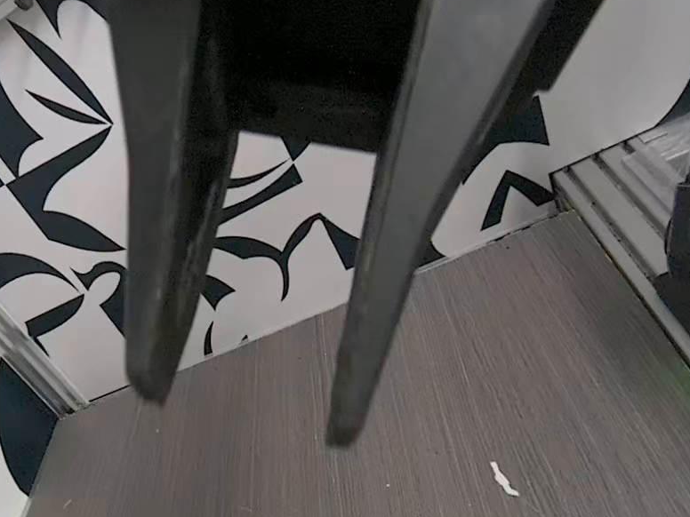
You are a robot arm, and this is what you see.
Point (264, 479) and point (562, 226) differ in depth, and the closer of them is point (264, 479).
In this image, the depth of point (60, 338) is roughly 79.8 centimetres.
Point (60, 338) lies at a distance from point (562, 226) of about 65.4 centimetres.
